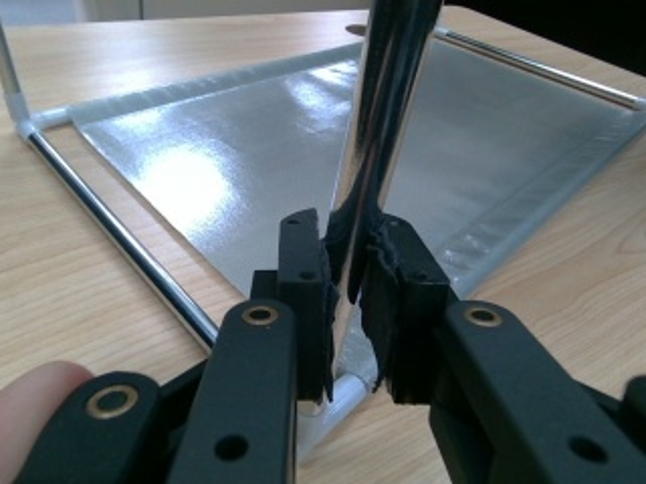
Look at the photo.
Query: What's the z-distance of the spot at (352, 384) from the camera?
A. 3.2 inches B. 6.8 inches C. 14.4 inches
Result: B.
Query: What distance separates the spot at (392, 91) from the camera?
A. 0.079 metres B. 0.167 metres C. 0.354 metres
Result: A.
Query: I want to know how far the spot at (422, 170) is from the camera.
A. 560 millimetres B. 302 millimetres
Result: B.
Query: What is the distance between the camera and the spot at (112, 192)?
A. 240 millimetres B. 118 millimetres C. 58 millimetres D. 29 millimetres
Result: A.
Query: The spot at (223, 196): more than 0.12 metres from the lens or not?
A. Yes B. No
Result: A.
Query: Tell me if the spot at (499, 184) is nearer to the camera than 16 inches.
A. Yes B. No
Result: A.
